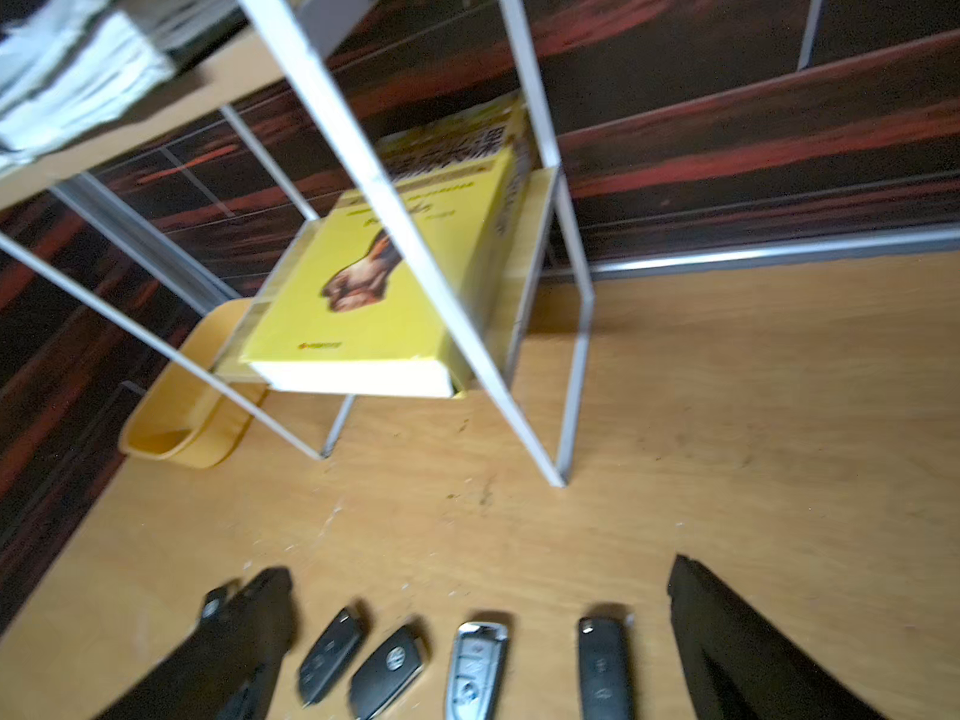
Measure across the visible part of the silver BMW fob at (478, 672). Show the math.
True span ≈ 3.8 cm
Endpoints: (450, 667), (500, 677)
Apparent span = sqrt((500 - 450)^2 + (677 - 667)^2) = 51 px
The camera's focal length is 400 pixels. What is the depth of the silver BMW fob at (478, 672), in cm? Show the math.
Depth = focal length * true span / apparent span = 400 * 3.8 / 51 = 29.8 cm
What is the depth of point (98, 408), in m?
0.665
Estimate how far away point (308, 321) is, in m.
0.276
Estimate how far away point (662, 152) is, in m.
0.372
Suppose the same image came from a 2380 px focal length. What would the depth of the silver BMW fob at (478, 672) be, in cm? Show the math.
Depth = focal length * true span / apparent span = 2380 * 3.8 / 51 = 177.3 cm
